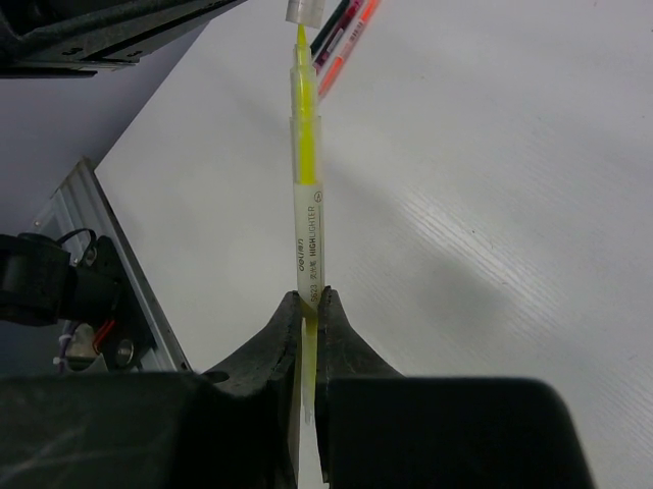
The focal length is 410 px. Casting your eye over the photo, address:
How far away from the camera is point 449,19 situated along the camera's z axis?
38.1 cm

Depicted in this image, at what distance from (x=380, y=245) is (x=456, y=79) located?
16.4 cm

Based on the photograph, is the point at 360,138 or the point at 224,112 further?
the point at 224,112

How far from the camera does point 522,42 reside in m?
0.34

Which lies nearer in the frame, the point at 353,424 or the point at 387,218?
the point at 353,424

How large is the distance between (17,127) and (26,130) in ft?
0.03

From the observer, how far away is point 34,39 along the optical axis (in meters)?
0.10

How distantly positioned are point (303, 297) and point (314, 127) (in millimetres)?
55

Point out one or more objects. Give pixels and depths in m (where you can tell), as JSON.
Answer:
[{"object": "yellow pen", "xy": [305, 194], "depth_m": 0.130}, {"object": "pale translucent cap", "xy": [304, 10]}]

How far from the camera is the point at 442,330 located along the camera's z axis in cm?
30.1

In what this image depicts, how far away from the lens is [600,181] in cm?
27.7

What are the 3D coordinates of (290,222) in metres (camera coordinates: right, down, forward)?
(-0.038, -0.025, 0.404)

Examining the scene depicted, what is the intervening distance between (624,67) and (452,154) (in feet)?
0.44

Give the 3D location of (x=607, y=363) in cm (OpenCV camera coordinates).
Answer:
(17.2, 7.2, 24.6)

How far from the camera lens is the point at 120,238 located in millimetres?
535

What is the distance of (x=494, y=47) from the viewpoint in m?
0.35

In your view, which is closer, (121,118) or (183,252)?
(183,252)

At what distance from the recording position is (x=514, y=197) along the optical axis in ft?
1.00
